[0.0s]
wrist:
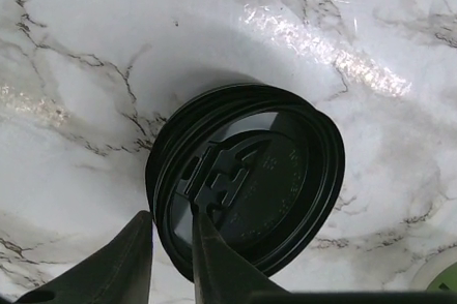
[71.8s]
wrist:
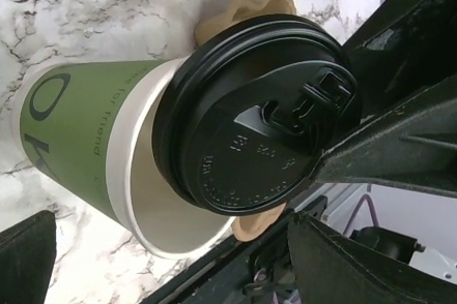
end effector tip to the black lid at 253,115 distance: 2 in
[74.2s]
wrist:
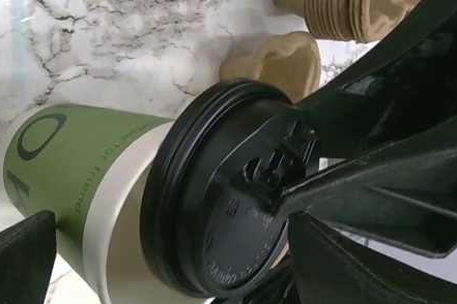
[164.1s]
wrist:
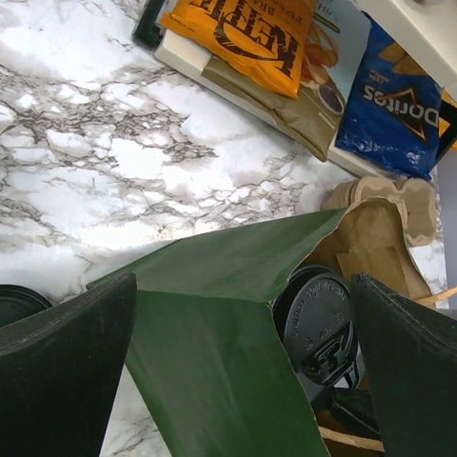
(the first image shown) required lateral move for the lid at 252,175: right
